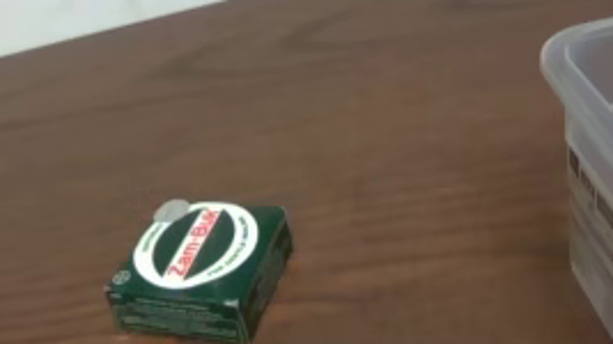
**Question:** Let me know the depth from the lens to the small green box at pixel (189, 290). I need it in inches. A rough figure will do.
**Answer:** Approx. 12 in

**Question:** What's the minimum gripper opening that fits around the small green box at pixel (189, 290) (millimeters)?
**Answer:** Approx. 66 mm

